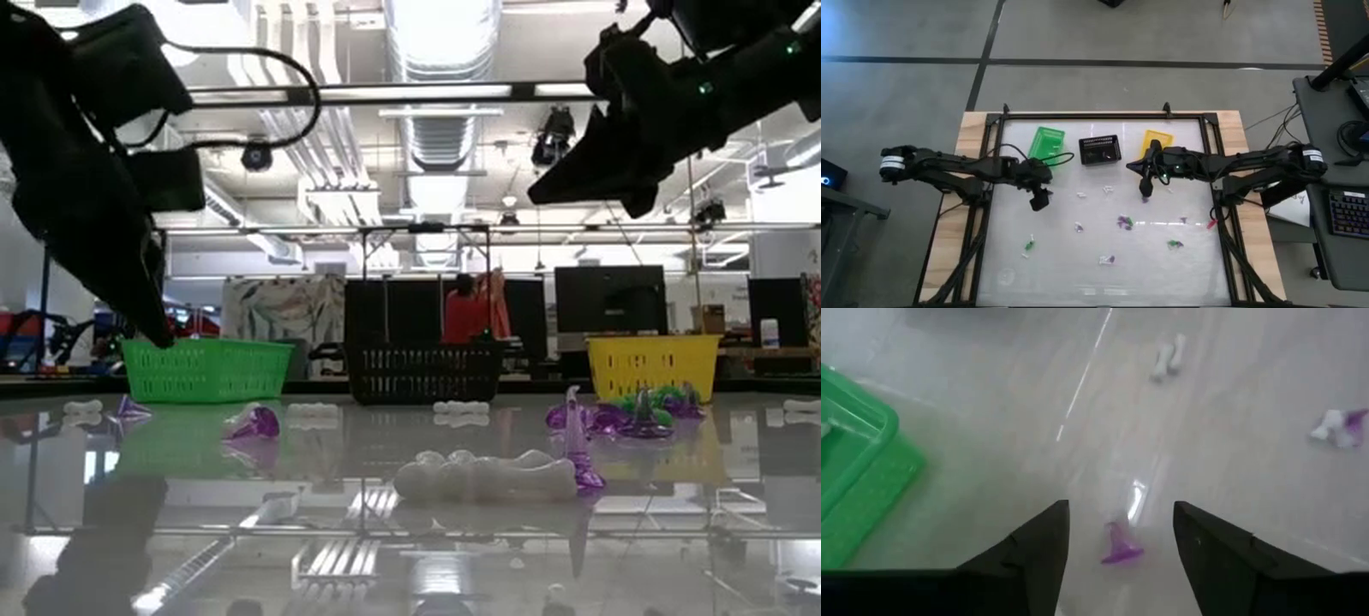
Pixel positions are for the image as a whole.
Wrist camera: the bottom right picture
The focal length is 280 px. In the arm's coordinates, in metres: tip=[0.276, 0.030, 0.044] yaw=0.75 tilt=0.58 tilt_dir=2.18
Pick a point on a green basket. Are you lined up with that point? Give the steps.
Green basket: pixel (855, 471)
Going straight down, the gripper lands at: (1108, 517)
Gap right in the image ≈ -0.098 m
Gap up in the image ≈ 0.015 m
Image right, in the arm's axes = (cos(yaw), sin(yaw)) = (cos(0.75), sin(0.75)) = (0.732, 0.682)
Image up, in the arm's axes = (-sin(yaw), cos(yaw)) = (-0.682, 0.732)
Move = gap right · image right + gap up · image up = -0.098 · (0.732, 0.682) + 0.015 · (-0.682, 0.732) = (-0.082, -0.056) m
Target = tip + move = (0.276, 0.030) + (-0.082, -0.056) = (0.194, -0.026) m
Distance to move = √((-0.082)² + (-0.056)²) = 0.099 m
Lined up (within 0.02 m)? 0.099 ≥ 0.02, so no
